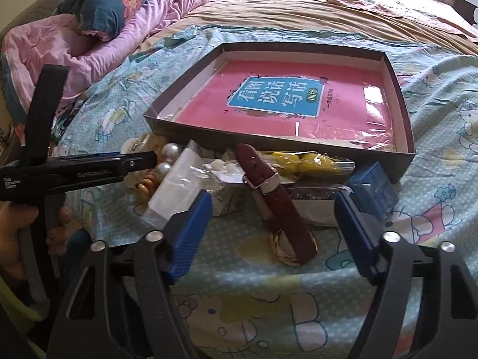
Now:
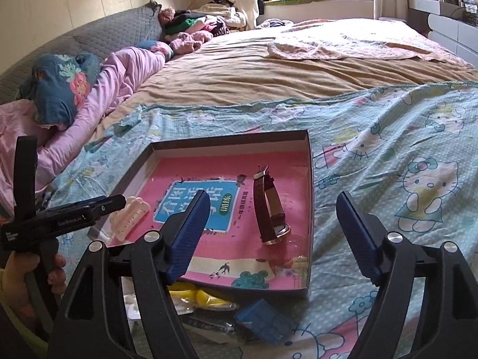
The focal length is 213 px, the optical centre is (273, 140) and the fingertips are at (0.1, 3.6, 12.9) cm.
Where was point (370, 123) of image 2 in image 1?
[430, 66]
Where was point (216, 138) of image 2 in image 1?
[298, 43]
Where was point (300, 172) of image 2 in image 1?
[377, 85]
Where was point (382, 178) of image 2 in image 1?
[445, 102]
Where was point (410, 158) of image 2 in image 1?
[463, 98]
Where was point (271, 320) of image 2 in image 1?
[382, 188]
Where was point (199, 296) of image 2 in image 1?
[310, 158]
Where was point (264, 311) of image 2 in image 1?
[378, 175]
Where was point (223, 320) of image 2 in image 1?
[338, 184]
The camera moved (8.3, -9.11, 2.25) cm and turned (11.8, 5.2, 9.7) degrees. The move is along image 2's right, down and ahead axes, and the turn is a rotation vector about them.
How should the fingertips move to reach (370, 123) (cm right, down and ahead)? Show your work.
In image 1: (430, 66)
Lens distortion: too large to triangulate
Estimated depth ~ 31.8 cm
Right of the camera ~ 15.8 cm
Down from the camera ~ -2.7 cm
From the fingertips = (right, down, depth) - fingertips = (15.8, -2.7, 31.8) - (0.1, 3.6, 12.9) = (15.7, -6.3, 18.9) cm
Between the fingers? no
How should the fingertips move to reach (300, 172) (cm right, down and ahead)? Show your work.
In image 1: (377, 85)
Lens distortion: too large to triangulate
Estimated depth ~ 29.1 cm
Right of the camera ~ 3.8 cm
Down from the camera ~ 4.5 cm
From the fingertips = (right, down, depth) - fingertips = (3.8, 4.5, 29.1) - (0.1, 3.6, 12.9) = (3.7, 0.9, 16.2) cm
Between the fingers? no
